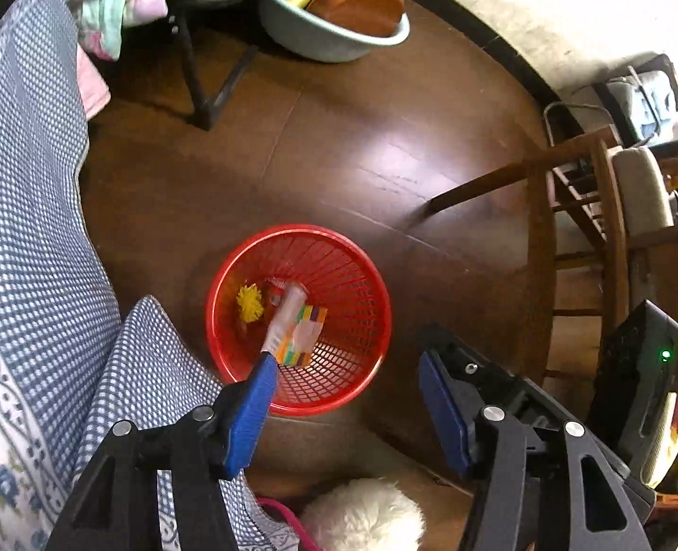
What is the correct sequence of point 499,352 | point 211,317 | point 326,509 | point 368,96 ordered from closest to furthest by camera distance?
point 211,317, point 326,509, point 368,96, point 499,352

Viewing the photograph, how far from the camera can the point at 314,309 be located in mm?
430

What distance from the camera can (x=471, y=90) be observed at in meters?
0.786

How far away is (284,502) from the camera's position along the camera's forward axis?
428mm

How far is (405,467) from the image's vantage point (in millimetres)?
542

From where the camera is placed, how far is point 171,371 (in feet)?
0.731

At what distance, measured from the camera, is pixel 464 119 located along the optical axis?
2.411ft

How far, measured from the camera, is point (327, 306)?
0.430 meters

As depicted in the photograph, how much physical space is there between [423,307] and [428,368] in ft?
1.692

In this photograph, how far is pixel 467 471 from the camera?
57 millimetres

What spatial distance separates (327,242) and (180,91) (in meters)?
0.449

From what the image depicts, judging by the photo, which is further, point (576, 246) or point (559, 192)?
point (559, 192)

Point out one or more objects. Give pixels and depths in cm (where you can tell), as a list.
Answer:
- brown pan (335, 18)
- yellow fluffy scrap (249, 304): 41.0 cm
- red mesh basket (377, 282)
- white medicine box (284, 318): 38.7 cm
- blue-checked floral cloth (31, 263)

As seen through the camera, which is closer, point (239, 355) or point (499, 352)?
point (239, 355)

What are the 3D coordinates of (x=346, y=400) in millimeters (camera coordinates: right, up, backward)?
(7, -139, -303)

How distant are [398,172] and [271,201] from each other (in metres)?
0.290

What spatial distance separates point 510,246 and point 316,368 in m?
0.678

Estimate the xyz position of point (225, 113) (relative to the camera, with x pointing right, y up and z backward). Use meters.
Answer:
(-0.216, 0.307, -0.463)
